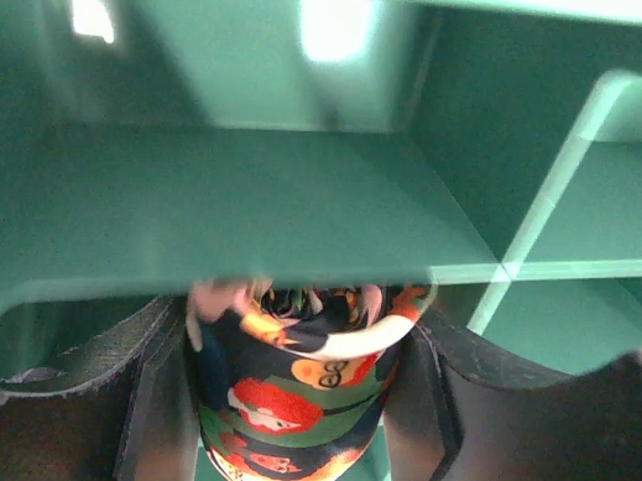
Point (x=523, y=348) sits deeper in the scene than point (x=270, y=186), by 5.5 cm.
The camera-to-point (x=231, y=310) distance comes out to 8.6 cm.
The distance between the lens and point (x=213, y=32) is 12.7 cm.
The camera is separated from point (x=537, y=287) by 20.6 cm.
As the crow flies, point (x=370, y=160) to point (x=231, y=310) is 7.2 cm.
